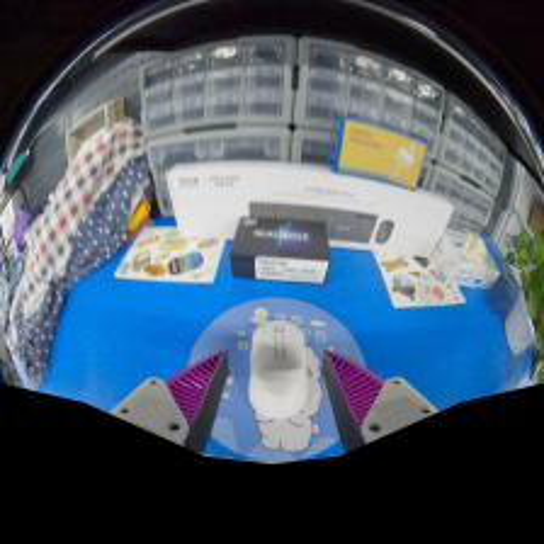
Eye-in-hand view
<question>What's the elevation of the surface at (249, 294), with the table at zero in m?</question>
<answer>Relative to the table, the height of the surface at (249, 294) is 0.000 m.</answer>
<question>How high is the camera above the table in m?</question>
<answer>The lens's height over the table is 0.249 m.</answer>
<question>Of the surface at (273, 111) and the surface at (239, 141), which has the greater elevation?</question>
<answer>Of the surface at (273, 111) and the surface at (239, 141), the surface at (273, 111) is higher.</answer>
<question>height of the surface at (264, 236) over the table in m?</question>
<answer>Relative to the table, the height of the surface at (264, 236) is 0.052 m.</answer>
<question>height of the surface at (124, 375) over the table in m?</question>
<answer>Relative to the table, the height of the surface at (124, 375) is 0.000 m.</answer>
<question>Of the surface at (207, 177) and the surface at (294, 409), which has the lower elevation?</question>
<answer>The one that's lower is the surface at (294, 409).</answer>
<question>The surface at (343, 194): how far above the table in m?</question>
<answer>Relative to the table, the height of the surface at (343, 194) is 0.110 m.</answer>
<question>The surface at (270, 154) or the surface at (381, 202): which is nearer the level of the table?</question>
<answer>The one that's lower is the surface at (381, 202).</answer>
